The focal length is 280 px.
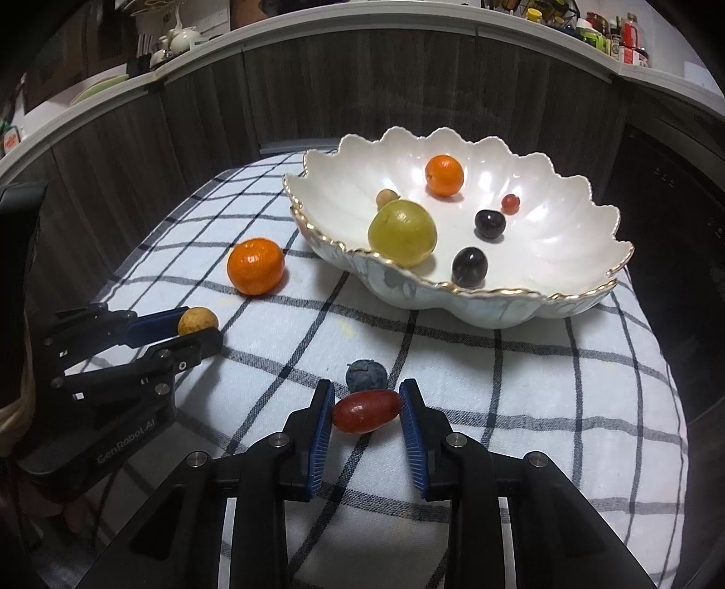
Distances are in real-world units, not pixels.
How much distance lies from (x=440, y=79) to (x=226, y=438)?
0.735 metres

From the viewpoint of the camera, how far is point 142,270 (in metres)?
0.231

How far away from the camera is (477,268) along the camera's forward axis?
0.579ft

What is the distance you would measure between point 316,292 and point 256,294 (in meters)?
0.046

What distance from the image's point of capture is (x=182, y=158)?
28.79 inches

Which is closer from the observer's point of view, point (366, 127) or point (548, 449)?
point (548, 449)

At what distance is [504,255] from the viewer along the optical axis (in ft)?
0.702

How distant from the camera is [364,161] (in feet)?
0.897

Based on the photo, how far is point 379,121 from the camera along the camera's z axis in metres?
0.582

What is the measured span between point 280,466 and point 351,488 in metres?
0.066

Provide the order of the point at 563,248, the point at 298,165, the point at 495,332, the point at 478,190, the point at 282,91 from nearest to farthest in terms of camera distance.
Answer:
the point at 495,332, the point at 563,248, the point at 478,190, the point at 298,165, the point at 282,91

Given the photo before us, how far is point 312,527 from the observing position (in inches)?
3.94

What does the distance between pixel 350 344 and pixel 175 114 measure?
1.024m

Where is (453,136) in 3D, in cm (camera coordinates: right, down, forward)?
(10.7, -21.6, 28.1)

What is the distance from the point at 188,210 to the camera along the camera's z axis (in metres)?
0.306

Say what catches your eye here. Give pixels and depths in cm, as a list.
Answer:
- red grape [365,411]: 10.7 cm
- blueberry [365,376]: 14.3 cm

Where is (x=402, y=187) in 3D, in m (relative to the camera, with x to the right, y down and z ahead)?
(0.040, -0.139, 0.290)

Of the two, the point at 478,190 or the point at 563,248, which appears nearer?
the point at 563,248
